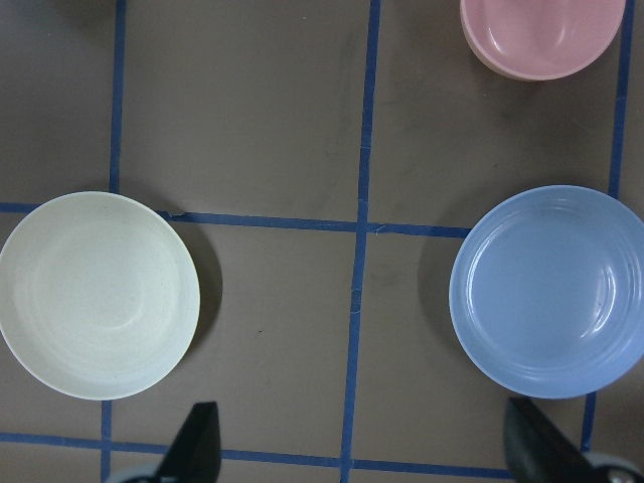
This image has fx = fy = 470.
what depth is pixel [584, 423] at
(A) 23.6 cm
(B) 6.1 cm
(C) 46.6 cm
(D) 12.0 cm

C

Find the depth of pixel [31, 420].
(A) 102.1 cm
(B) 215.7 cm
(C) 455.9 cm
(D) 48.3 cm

D

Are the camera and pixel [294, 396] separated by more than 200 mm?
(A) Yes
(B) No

A

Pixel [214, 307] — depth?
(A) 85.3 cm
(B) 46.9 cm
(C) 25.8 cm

B

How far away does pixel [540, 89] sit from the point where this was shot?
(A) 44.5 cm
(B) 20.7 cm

A

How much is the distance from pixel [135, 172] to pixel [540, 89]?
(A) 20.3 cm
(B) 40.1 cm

B

